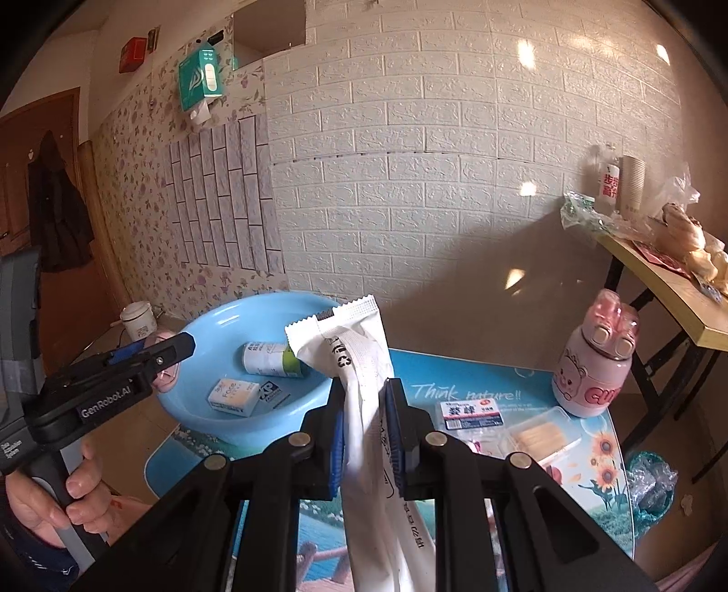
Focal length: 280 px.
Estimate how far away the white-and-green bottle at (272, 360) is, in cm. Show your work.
Actual size: about 4.8 cm
Opposite edges: (271, 376), (274, 342)
Apparent size = sqrt((274 - 271)^2 + (376 - 342)^2) = 34 px
Depth = focal length * actual size / apparent size = 280 * 4.8 / 34 = 39.5 cm
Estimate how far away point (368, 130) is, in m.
0.648
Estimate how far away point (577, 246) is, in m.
0.616
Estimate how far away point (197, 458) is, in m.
0.257
